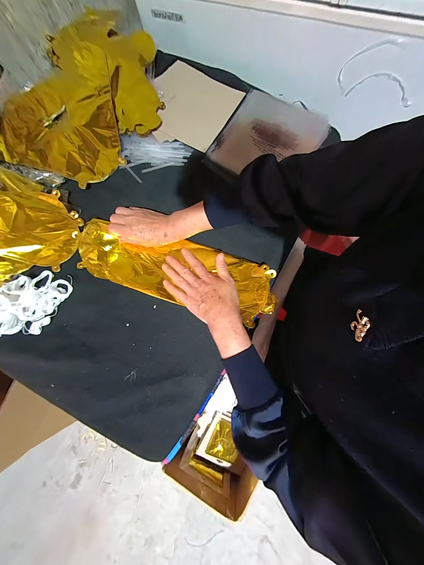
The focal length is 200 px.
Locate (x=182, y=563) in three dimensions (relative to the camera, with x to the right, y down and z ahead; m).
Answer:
(-0.124, 1.156, 0.857)

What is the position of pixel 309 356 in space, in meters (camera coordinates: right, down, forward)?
(0.234, 0.175, 0.482)

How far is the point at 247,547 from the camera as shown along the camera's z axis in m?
0.85

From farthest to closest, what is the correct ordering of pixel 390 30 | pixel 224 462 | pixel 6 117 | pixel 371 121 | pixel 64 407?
pixel 224 462, pixel 371 121, pixel 6 117, pixel 390 30, pixel 64 407

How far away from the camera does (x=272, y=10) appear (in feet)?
1.43

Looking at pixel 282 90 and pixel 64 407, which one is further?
pixel 282 90

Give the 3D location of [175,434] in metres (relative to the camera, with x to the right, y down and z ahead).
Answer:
(-0.062, 0.256, 0.345)

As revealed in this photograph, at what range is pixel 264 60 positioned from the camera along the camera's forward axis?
525 millimetres

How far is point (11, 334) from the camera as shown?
1.265ft

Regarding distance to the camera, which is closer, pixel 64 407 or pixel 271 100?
pixel 64 407

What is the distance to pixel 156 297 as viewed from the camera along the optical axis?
1.305ft

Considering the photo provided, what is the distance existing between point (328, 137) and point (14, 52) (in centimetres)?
81.8

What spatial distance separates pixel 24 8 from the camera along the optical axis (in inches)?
17.29

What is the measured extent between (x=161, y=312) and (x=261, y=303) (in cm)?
19.5

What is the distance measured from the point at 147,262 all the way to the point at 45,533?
4.302 feet

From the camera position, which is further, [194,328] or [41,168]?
[41,168]

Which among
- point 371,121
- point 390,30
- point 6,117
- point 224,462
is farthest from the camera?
point 224,462

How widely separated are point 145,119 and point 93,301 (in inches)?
16.85

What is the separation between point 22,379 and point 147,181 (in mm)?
473

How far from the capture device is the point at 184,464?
2.407 feet

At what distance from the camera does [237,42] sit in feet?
1.74

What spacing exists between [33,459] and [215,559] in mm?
968

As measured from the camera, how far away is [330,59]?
1.560 feet
